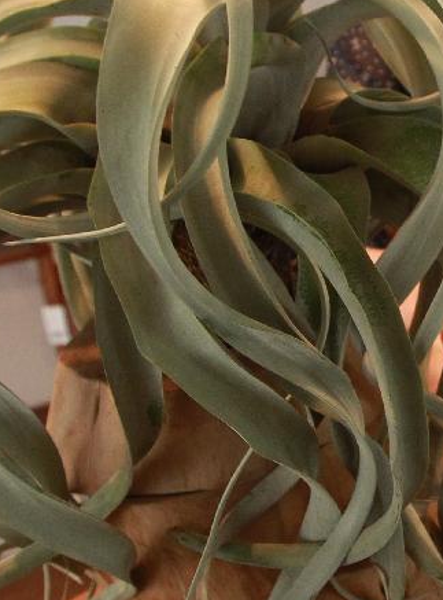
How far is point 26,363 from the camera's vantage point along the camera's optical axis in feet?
7.07

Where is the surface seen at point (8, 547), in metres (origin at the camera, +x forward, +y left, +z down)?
(0.43, 0.09, 0.10)

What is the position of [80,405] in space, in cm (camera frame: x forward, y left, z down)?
(44, 6, 5)

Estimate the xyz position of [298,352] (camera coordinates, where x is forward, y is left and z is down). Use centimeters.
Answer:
(32, -2, 2)

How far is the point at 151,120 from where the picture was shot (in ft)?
0.98

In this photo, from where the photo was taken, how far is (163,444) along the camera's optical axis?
0.42 metres

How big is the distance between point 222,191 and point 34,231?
0.06 m

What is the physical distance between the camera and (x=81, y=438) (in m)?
0.44

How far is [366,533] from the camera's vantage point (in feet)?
1.16

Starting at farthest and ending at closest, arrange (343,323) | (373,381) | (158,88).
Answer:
(373,381) → (343,323) → (158,88)

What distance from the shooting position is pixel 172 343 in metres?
0.35

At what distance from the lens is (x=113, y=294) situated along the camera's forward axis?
1.29 ft

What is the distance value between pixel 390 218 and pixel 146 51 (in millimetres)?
163

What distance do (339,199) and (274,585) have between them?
0.16 meters

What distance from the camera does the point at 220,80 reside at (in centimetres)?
35

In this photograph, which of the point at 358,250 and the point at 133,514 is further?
the point at 133,514

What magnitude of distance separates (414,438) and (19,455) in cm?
16

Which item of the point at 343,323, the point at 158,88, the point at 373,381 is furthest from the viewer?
the point at 373,381

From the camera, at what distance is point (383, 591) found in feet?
1.44

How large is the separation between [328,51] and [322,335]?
0.38 ft

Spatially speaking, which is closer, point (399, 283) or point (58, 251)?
point (399, 283)

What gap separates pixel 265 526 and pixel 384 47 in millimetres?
211
